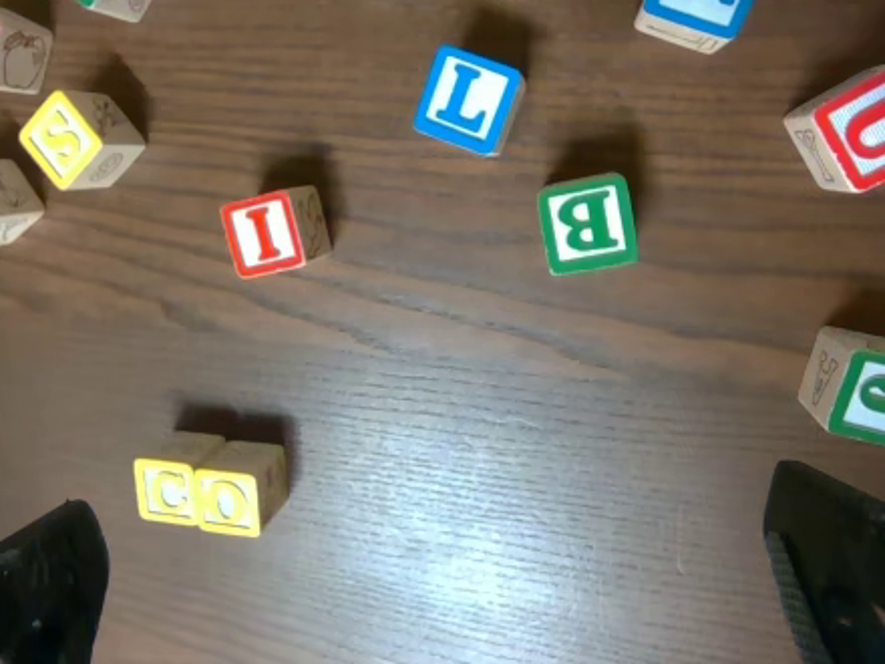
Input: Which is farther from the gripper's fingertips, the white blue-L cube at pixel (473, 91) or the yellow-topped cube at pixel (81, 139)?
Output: the yellow-topped cube
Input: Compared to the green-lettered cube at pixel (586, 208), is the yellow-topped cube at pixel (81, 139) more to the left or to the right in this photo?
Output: left
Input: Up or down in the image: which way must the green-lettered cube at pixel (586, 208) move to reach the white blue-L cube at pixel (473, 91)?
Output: up
